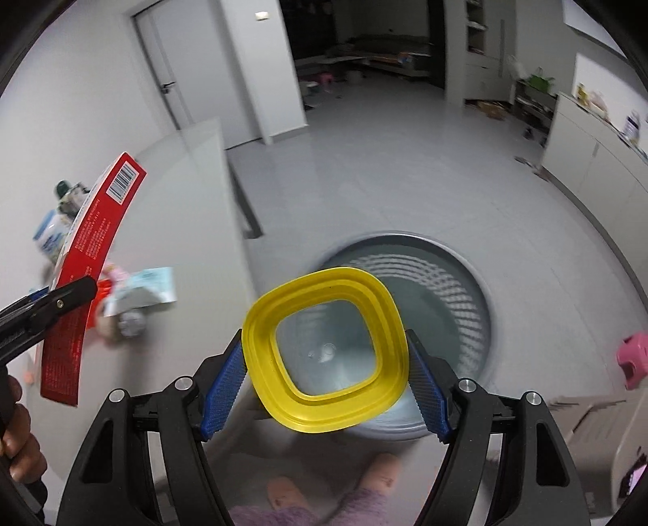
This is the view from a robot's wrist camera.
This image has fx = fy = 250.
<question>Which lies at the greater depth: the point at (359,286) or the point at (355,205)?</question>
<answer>The point at (355,205) is more distant.</answer>
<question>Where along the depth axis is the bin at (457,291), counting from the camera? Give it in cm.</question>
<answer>The depth is 31.7 cm.</answer>
